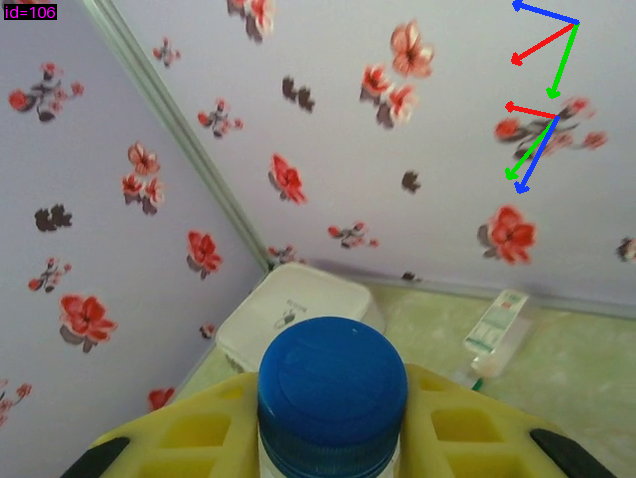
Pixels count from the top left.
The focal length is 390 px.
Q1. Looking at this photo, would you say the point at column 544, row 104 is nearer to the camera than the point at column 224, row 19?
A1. yes

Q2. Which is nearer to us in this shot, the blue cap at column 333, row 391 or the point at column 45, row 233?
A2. the blue cap at column 333, row 391

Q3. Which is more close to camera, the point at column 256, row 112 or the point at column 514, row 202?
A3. the point at column 514, row 202

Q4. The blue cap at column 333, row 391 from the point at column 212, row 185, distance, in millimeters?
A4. 861 mm

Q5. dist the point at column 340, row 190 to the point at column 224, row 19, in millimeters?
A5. 338 mm

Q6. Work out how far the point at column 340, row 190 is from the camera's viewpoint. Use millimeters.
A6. 728 mm

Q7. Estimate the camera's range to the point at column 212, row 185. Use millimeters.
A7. 886 mm

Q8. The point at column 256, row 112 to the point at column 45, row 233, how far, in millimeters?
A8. 419 mm

